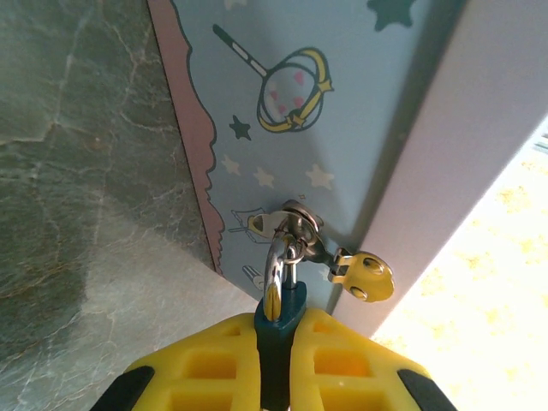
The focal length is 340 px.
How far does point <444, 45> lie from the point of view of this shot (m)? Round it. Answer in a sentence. From where the picture was taken, point <444, 45> is about 0.04m away.
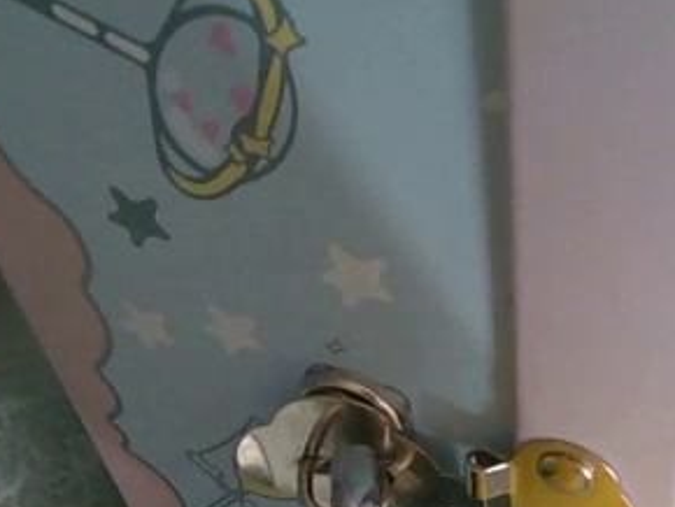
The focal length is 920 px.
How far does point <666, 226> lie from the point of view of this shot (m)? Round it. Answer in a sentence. From where the picture was taken, point <666, 226> is about 0.07m away.
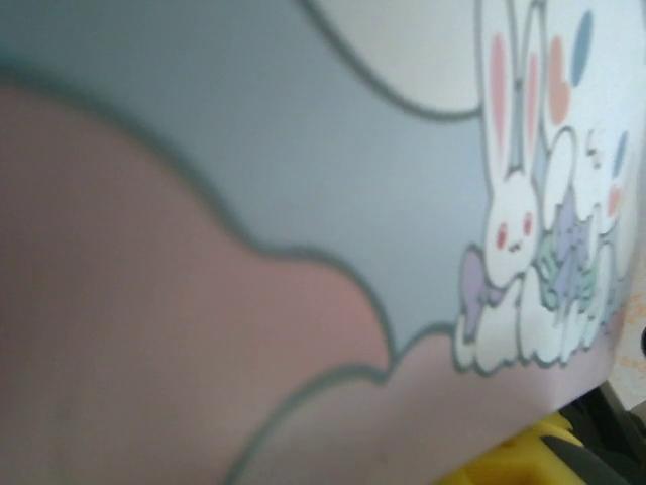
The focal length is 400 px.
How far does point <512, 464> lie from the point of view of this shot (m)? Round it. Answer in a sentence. From where the picture was taken, point <512, 464> is about 0.06m away.
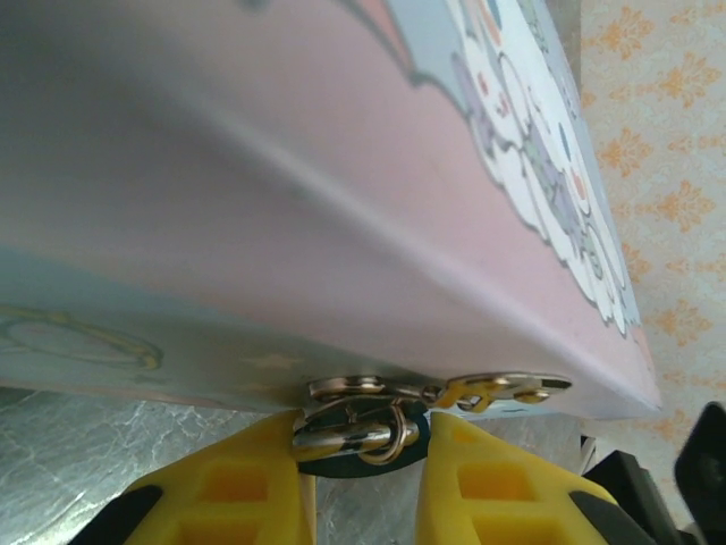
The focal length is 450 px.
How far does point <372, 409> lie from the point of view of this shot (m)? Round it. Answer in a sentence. From where the picture was taken, point <372, 409> is about 0.08m away.
